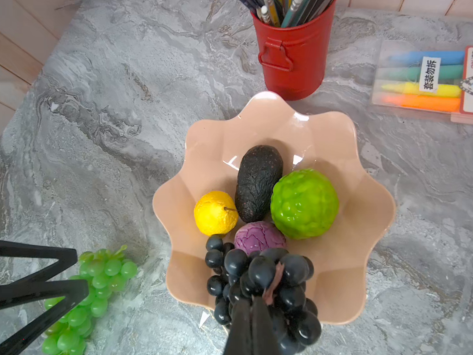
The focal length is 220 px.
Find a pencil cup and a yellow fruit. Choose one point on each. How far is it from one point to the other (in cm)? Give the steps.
Pencil cup: at (293, 48), depth ≈ 24.3 cm
Yellow fruit: at (215, 214), depth ≈ 24.2 cm
Gap in the image plane ≈ 19.3 cm
Depth gap = 24.3 − 24.2 = 0.1 cm
Total distance = √(gap in the image plane² + depth gap²) = √(19.3² + 0.1²) = 19.3 cm
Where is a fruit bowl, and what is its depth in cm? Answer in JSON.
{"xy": [313, 142], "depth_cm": 26.7}
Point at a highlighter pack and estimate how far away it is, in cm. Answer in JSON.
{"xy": [437, 85], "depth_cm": 27.0}
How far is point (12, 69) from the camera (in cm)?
49.5
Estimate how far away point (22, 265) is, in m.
0.363
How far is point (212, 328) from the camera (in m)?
0.274
